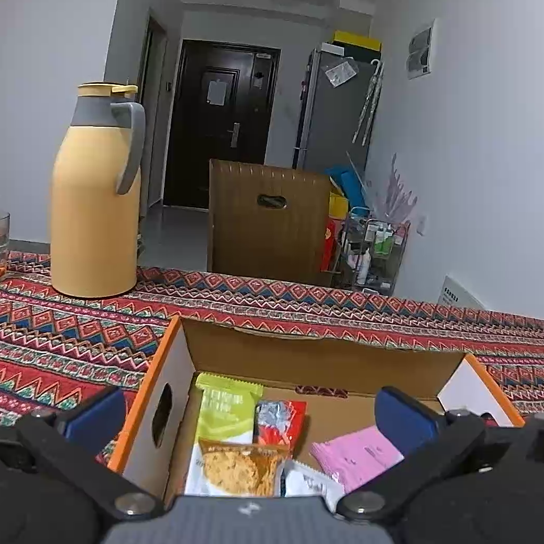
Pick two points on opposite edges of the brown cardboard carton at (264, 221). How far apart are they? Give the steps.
Actual span ≈ 37.7 cm
Edges: (208, 215), (325, 229)
Apparent span = √((325 - 208)² + (229 - 215)²) = 118 px
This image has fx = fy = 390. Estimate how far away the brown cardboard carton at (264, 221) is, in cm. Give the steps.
Distance = focal length · actual span / apparent span = 390 · 37.7 / 118 = 124.6 cm
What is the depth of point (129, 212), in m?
0.541
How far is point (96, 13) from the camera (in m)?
2.039
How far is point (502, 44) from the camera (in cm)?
108.2
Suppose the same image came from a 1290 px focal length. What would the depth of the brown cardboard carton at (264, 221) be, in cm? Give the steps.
Distance = focal length · actual span / apparent span = 1290 · 37.7 / 118 = 412.1 cm
